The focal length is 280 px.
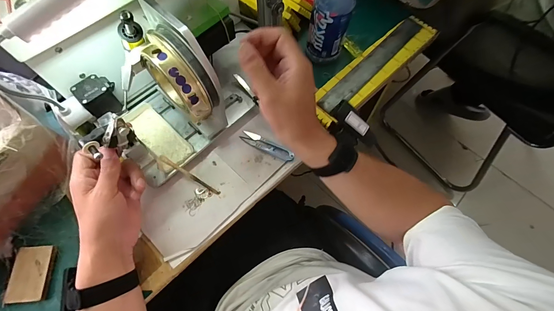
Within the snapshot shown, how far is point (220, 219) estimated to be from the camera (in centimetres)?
43.2

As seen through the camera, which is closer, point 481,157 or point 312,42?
point 312,42

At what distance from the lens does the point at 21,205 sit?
1.267 ft

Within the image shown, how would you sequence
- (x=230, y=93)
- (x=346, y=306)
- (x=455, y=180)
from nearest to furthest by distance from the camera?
1. (x=346, y=306)
2. (x=230, y=93)
3. (x=455, y=180)

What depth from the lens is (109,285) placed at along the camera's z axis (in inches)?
13.79

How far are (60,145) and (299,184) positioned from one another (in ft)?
1.69

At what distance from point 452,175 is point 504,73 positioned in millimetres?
487

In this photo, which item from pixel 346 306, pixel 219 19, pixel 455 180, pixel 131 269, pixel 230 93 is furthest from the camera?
pixel 455 180

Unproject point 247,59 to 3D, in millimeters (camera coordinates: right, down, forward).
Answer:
(-34, -110, 319)

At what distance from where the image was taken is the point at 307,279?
0.43 m

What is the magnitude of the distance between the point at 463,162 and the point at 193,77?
44.60 inches

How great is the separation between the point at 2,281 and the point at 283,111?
0.46m

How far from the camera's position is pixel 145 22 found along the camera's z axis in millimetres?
376

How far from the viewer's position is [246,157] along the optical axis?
476 mm

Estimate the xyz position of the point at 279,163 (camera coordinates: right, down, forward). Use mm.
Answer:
(4, 14, 473)

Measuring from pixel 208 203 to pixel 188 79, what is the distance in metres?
0.20

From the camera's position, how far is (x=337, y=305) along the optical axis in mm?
335

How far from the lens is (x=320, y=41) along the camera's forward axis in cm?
51.5

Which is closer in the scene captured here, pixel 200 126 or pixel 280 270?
pixel 200 126

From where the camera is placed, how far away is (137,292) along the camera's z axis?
0.37 m

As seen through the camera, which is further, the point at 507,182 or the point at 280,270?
the point at 507,182

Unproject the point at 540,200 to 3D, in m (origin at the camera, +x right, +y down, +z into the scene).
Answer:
(1.064, 0.182, 1.125)

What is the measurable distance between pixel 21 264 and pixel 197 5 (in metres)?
0.45
